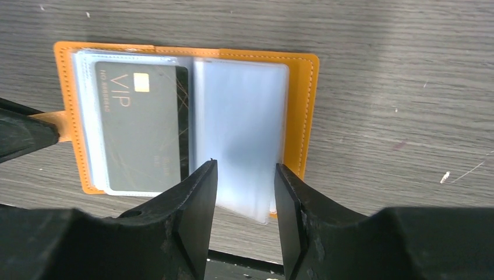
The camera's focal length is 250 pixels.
Along the camera axes (x right, y down, z forward), how far is the black card from the camera in each direction? Give signed values in centimeters.
(-6.2, -3.0, 14.8)
